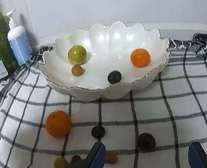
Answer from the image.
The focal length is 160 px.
* **the spot at 41,52 distance from viewpoint (metres):** 0.478
* **the bowl @ 123,89 camera range (metres):** 0.253
* **which farther the spot at 97,10 or the spot at 109,144:** spot at 97,10
* **the spot at 166,55 camera depth (metres):** 0.296
* **the spot at 134,139 distance from viewpoint (metres):** 0.239
